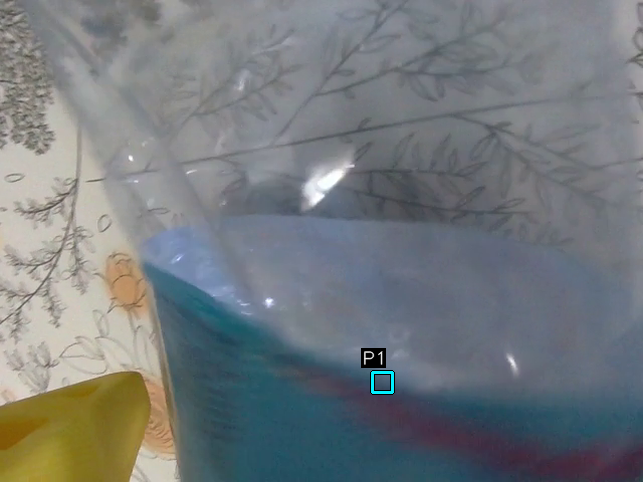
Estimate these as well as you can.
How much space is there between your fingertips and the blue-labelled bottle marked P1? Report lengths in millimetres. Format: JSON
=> {"value_mm": 18}
